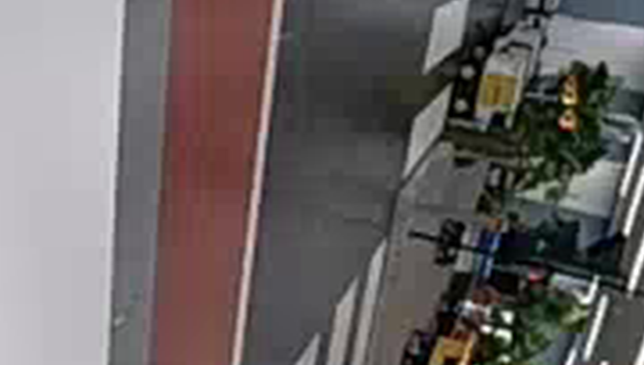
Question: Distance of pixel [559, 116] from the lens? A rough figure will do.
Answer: 9.62 m, roughly.

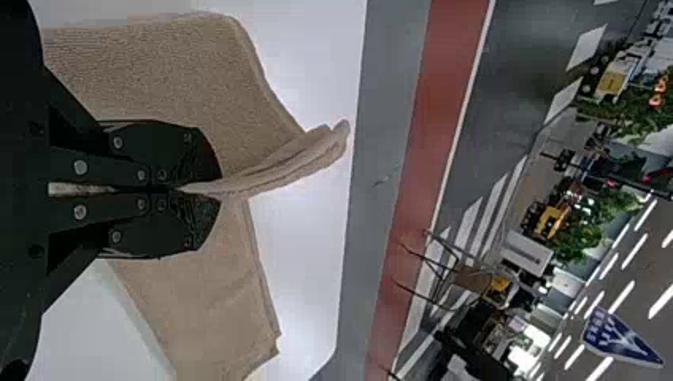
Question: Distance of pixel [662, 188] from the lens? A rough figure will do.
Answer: 5.23 m, roughly.

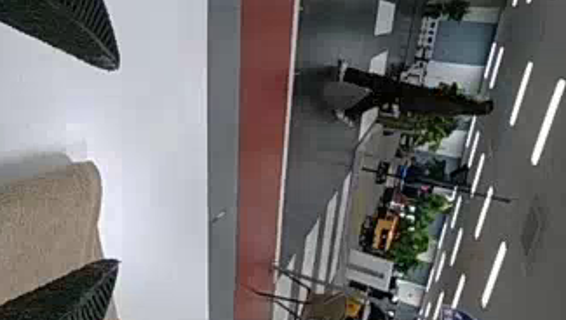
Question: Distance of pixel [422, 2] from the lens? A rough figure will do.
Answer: 13.13 m, roughly.

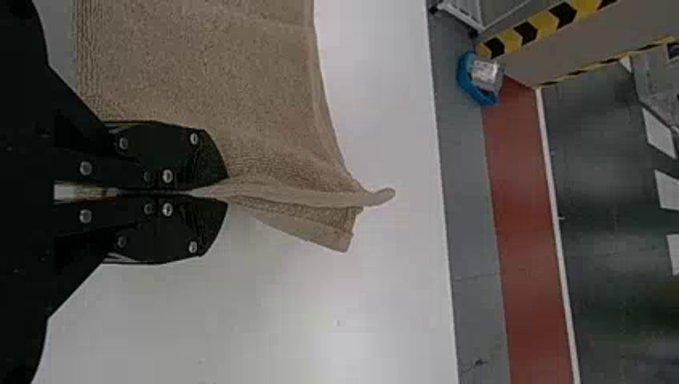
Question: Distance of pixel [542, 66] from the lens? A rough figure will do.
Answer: 2.30 m, roughly.

